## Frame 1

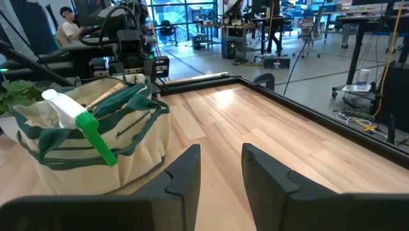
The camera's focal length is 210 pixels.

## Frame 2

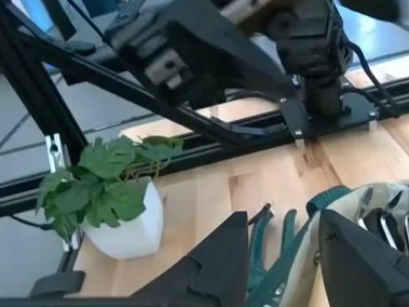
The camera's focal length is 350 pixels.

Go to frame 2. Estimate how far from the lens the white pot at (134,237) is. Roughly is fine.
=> 0.4 m
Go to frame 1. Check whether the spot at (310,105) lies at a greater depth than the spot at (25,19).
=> No
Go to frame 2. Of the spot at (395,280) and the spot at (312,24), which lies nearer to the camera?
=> The spot at (395,280)
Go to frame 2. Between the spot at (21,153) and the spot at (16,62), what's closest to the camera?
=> The spot at (16,62)
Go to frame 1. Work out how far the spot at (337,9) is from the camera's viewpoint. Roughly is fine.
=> 4.7 m
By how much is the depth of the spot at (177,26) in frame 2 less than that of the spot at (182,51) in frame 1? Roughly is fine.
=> 5.5 m
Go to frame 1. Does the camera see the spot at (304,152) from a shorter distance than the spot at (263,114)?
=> Yes
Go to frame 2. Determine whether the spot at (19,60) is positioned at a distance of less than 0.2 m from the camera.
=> No
